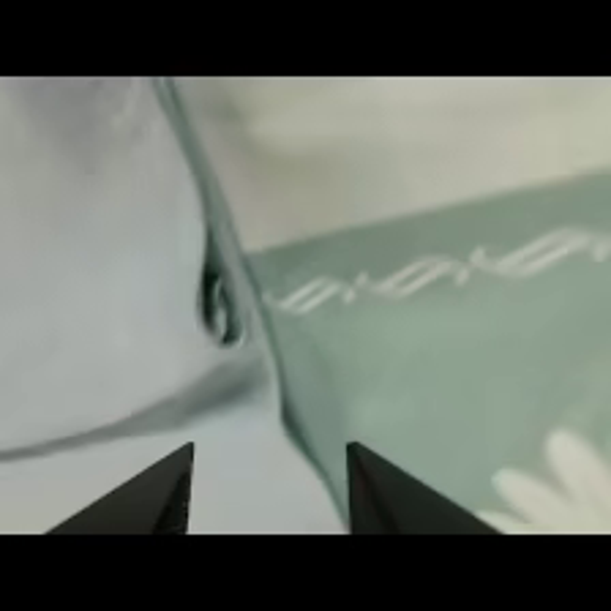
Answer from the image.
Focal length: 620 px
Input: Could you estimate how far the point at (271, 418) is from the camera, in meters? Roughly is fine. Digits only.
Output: 0.24
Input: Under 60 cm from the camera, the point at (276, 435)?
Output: yes
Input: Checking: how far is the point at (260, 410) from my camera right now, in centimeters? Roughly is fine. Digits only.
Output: 24
